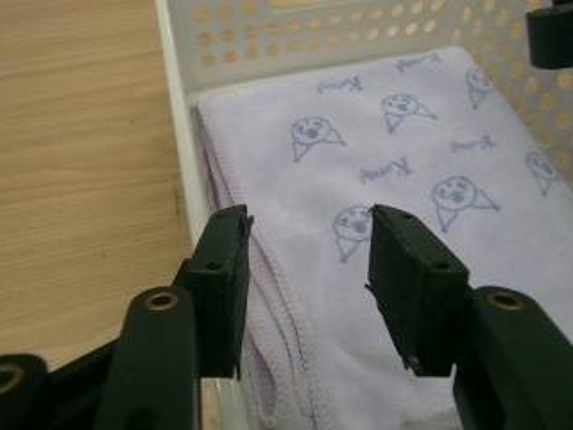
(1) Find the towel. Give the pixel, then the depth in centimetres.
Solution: x=393, y=180, 20 cm
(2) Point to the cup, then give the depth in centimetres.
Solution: No cup in view, so I can't say.
